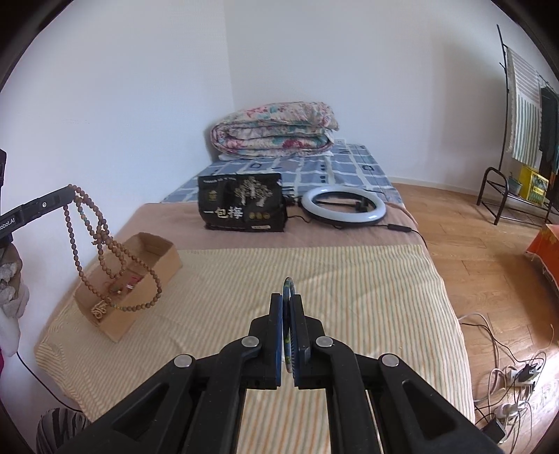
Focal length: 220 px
Q1. Viewed in portrait after an anticlockwise quarter-turn, does the cardboard box at [156, 251] lie toward the top or bottom?
A) top
B) bottom
A1. B

Q2. If you counted objects on each side of the photo's vertical midline, which side's count, right or left, would include the cardboard box at [156, 251]?
A) left
B) right
A2. A

